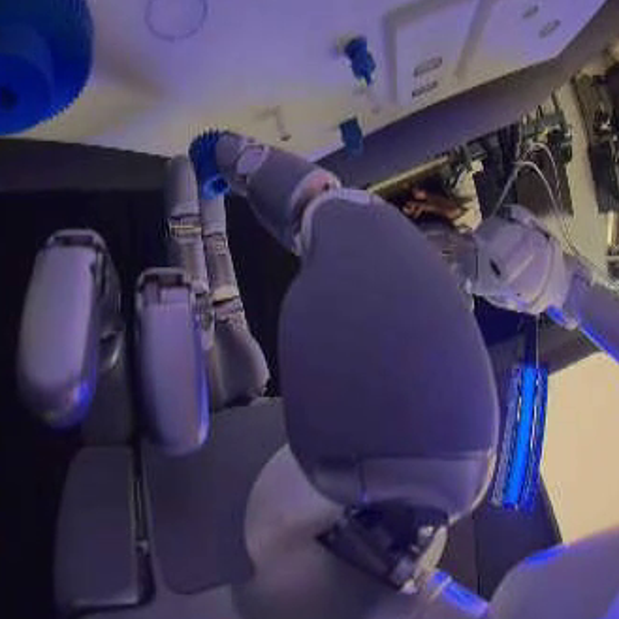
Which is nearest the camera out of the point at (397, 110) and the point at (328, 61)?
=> point at (328, 61)
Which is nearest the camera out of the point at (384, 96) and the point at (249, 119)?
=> point at (249, 119)
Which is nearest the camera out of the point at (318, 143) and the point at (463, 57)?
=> point at (463, 57)
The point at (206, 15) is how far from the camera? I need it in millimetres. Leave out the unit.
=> 65
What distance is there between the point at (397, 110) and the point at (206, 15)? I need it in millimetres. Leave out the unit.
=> 219
